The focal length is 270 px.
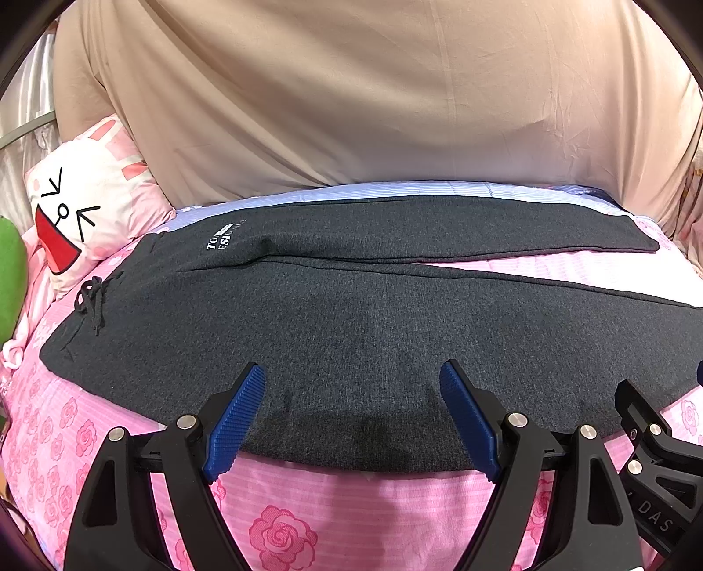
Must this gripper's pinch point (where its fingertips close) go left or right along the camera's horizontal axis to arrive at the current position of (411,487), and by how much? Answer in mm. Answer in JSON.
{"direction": "right", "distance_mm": 29}

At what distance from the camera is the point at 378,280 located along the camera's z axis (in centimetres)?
23.7

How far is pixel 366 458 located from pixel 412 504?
3.5 centimetres

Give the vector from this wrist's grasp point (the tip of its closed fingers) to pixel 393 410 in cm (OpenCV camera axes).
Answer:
(2.3, 3.1, 1.3)

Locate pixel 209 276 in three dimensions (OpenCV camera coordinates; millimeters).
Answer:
(-151, -18, 258)

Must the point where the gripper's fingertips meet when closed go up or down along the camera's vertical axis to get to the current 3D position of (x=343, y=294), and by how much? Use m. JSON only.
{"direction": "up", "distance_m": 0.034}

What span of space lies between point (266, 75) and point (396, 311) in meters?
0.380

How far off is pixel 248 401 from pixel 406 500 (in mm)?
91

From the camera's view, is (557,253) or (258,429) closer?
(258,429)

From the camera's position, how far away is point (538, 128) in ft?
0.973

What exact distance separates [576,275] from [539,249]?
0.054m

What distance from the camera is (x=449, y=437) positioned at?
12.5 cm

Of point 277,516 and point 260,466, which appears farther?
point 260,466

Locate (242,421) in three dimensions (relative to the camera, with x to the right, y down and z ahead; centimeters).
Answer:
(-4.1, 4.7, 8.6)

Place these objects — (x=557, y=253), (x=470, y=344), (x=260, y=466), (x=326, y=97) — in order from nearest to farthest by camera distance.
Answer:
(x=260, y=466) → (x=470, y=344) → (x=557, y=253) → (x=326, y=97)

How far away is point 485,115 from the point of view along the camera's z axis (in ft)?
0.983

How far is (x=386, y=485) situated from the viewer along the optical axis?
112 mm

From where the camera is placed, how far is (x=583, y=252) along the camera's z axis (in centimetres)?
24.9

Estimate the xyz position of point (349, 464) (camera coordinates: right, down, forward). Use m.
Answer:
(-0.002, 0.088, 0.121)

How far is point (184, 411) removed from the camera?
142mm

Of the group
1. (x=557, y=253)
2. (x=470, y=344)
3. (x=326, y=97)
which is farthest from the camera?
(x=326, y=97)

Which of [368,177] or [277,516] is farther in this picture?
[368,177]

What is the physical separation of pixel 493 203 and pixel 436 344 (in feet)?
0.925

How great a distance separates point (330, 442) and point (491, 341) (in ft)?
0.410

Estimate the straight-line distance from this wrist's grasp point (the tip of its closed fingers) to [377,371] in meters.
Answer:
0.040

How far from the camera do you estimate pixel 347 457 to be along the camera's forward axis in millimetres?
123

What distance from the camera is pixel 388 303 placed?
0.698 feet
